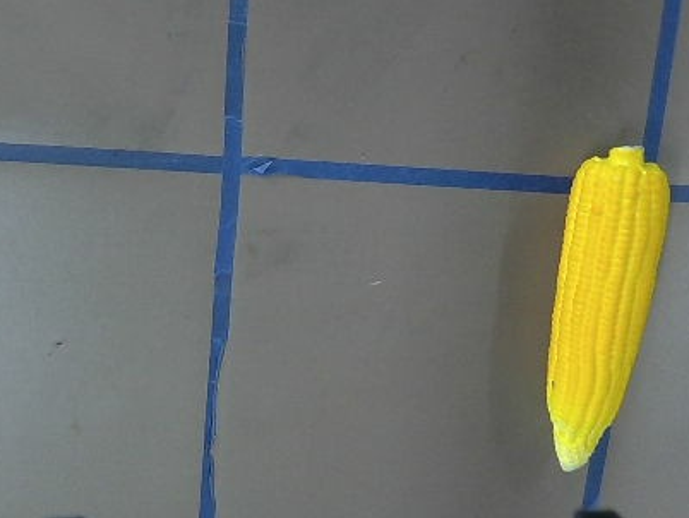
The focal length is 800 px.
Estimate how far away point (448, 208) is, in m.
0.45
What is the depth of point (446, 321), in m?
0.47
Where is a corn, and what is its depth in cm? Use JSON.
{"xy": [617, 208], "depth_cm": 41.2}
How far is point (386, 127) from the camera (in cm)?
44.2
